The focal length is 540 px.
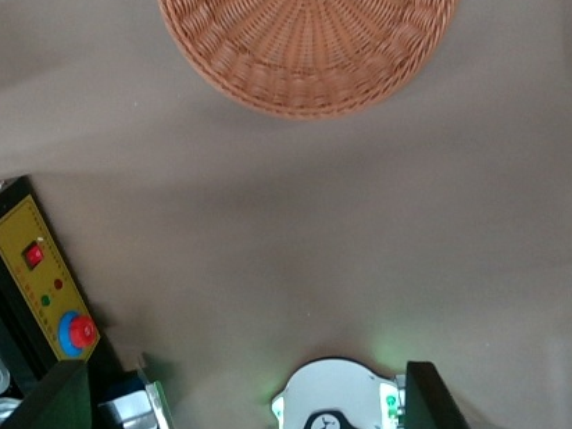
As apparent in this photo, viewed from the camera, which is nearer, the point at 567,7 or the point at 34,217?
the point at 567,7

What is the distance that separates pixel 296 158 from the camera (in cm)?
64.3

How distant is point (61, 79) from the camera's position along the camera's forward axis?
0.620 metres

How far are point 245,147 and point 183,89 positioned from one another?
0.319 feet

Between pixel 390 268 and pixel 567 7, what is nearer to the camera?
pixel 567 7

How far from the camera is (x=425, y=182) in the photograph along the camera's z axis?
644 mm

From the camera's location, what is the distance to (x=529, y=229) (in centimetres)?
66.2

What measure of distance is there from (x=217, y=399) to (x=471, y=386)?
1.240 feet

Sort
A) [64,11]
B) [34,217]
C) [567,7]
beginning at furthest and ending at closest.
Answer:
[34,217]
[64,11]
[567,7]

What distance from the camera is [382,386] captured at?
0.753 meters

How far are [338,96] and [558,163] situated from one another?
0.276 m

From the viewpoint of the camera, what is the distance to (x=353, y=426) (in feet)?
2.209

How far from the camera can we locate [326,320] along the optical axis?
74.8 centimetres

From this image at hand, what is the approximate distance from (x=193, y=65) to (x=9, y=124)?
0.267 meters

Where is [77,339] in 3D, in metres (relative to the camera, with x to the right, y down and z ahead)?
(-0.271, 0.162, 0.704)

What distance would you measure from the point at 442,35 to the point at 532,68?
0.133 m

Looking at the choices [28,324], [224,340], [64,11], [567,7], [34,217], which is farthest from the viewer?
[224,340]

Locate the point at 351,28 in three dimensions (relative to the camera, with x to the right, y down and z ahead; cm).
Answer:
(6.9, -19.5, 55.6)

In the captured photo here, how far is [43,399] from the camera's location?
0.127 meters

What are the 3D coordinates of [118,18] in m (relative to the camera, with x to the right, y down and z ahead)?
(-0.183, -0.215, 0.583)

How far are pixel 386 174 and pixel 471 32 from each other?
0.182 meters

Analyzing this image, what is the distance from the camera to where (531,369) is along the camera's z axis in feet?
2.496

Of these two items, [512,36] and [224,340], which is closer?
[512,36]
